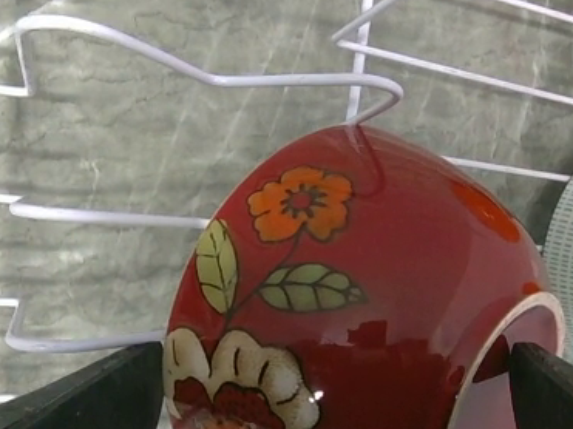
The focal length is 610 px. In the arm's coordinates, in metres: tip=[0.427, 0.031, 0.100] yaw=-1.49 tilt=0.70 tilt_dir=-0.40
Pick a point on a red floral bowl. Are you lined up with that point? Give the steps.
Red floral bowl: pixel (359, 290)
Going straight down, the gripper lands at: (333, 354)
Offset right in the image ~ 0.000 m
Offset up in the image ~ 0.021 m
Image right, in the arm's axes = (cos(yaw), sin(yaw)) = (cos(-1.49), sin(-1.49)) = (0.081, -0.997)
Image up, in the arm's axes = (-sin(yaw), cos(yaw)) = (0.997, 0.081)
Move = offset right * image right + offset up * image up = 0.000 * (0.081, -0.997) + 0.021 * (0.997, 0.081) = (0.021, 0.002) m
Target = tip + move = (0.427, 0.031) + (0.021, 0.002) = (0.448, 0.033) m
Distance to move = sqrt(0.021**2 + 0.002**2) = 0.021 m
Lined up (within 0.02 m)? 0.021 >= 0.02, so no
